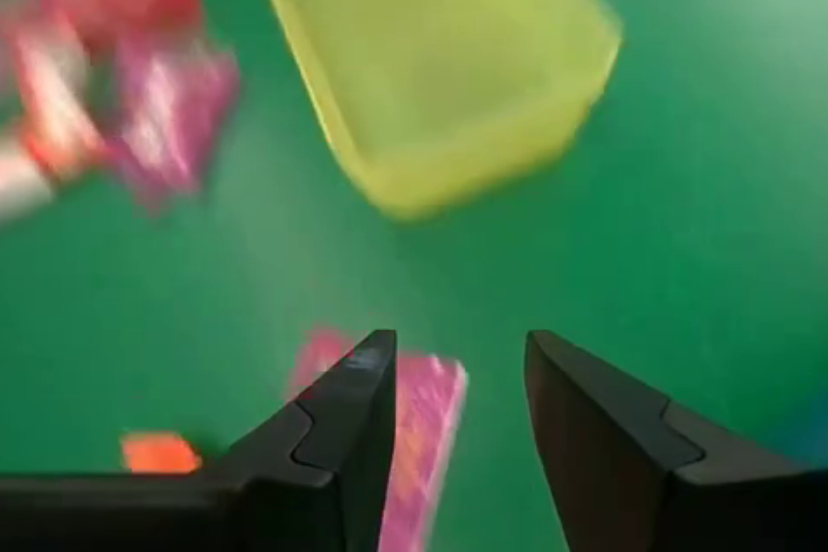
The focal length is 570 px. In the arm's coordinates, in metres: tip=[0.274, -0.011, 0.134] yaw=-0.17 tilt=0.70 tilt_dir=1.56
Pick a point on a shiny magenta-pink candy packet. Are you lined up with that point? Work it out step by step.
Shiny magenta-pink candy packet: at (422, 410)
Spot straight below the gripper: (489, 417)
Error right in the picture ≈ -0.028 m
Error up in the picture ≈ 0.003 m
Picture right, in the arm's axes = (cos(yaw), sin(yaw)) = (cos(-0.17), sin(-0.17)) = (0.986, -0.169)
Picture up, in the arm's axes = (-sin(yaw), cos(yaw)) = (0.169, 0.986)
Move = error right × picture right + error up × picture up = -0.028 × (0.986, -0.169) + 0.003 × (0.169, 0.986) = (-0.027, 0.008) m
New position = tip + move = (0.274, -0.011) + (-0.027, 0.008) = (0.247, -0.003) m
Length of the move = √((-0.027)² + 0.008²) = 0.028 m
Lined up (within 0.02 m)? 0.028 ≥ 0.02, so no
